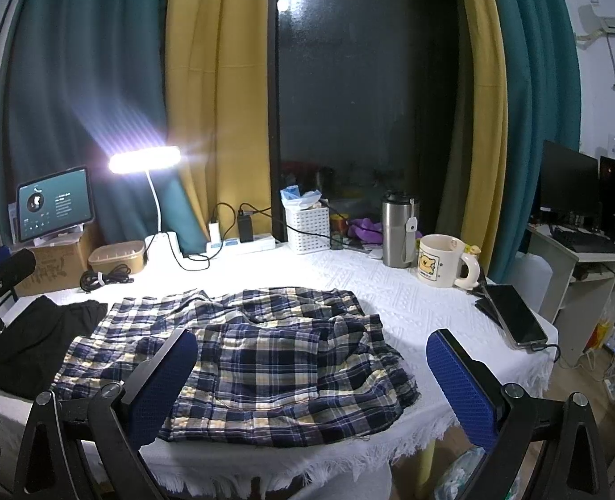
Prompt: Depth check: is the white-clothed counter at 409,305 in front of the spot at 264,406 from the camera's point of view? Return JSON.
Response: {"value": false}

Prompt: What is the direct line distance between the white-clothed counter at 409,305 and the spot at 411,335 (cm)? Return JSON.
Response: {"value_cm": 8.8}

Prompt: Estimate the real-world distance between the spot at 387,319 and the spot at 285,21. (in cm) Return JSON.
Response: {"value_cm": 80.4}

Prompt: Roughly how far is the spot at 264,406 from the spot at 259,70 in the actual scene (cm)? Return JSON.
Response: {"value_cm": 66.8}

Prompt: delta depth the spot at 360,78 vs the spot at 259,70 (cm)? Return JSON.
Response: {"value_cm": 14.8}

